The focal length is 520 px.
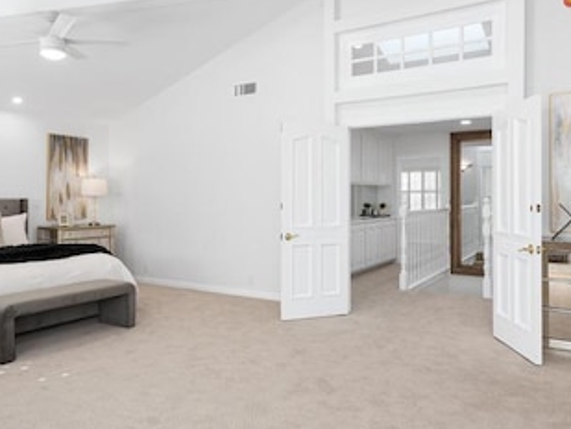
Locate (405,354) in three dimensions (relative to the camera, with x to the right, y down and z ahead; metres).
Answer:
(0.94, 1.09, 4.13)

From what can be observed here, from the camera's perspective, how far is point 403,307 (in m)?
5.68

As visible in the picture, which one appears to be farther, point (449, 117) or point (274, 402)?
point (449, 117)

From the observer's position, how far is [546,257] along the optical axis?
4.09 meters

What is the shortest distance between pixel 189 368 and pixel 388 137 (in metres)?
5.96

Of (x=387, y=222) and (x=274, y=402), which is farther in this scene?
(x=387, y=222)

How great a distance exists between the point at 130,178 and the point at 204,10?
10.6 ft

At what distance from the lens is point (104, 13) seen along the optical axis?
4.78m

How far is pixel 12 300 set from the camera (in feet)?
13.4

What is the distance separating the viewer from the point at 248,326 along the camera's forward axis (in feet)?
16.5

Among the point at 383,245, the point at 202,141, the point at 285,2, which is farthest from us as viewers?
the point at 383,245

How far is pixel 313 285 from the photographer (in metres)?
5.33

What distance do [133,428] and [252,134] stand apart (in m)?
4.11

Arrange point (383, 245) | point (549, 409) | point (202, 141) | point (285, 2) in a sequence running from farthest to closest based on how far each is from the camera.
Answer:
point (383, 245) > point (202, 141) > point (285, 2) > point (549, 409)

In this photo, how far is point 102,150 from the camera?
7.86m

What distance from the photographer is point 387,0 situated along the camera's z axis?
5.05 meters

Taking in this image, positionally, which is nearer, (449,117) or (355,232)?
(449,117)

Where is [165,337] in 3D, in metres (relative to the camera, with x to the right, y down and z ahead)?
(-1.06, 1.07, 4.63)

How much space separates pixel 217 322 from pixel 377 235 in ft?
12.8

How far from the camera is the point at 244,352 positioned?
13.8 feet

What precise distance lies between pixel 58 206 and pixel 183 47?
9.70ft

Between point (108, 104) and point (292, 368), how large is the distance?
5.00m

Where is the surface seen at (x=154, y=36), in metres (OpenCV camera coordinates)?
(-1.45, -1.98, 5.69)
